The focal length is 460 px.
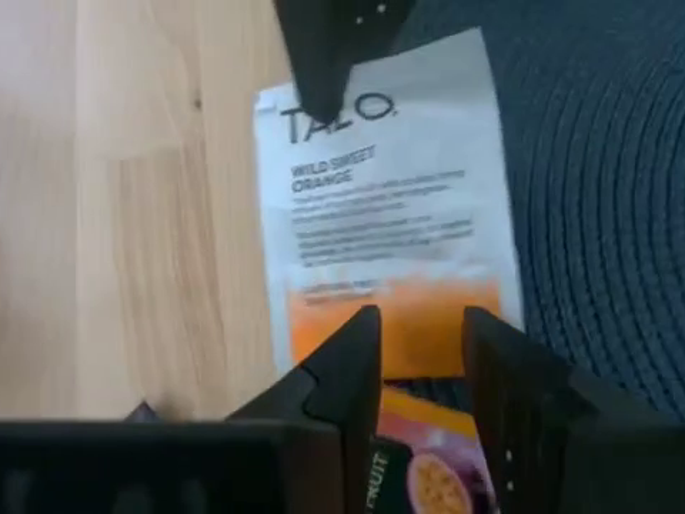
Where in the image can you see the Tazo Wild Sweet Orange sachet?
(384, 213)

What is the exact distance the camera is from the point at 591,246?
130mm

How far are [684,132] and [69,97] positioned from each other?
214 millimetres

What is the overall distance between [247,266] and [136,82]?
87mm

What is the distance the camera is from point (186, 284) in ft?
0.493

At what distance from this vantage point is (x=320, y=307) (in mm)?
135

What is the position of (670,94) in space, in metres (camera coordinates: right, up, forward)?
(0.106, 0.053, 0.139)

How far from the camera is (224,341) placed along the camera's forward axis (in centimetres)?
14.2

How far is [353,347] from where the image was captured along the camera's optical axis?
81 millimetres

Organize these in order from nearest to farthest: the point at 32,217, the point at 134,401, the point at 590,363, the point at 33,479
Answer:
the point at 33,479 < the point at 590,363 < the point at 134,401 < the point at 32,217

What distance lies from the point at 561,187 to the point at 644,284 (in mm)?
37

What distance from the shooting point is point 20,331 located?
0.156 metres

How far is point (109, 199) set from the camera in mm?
165

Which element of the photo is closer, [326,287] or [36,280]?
[326,287]

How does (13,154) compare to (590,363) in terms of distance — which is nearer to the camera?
(590,363)

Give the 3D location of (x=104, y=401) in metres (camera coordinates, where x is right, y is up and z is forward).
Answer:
(-0.070, -0.043, 0.144)

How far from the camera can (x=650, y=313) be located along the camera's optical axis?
0.398 ft

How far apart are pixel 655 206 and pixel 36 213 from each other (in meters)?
0.202
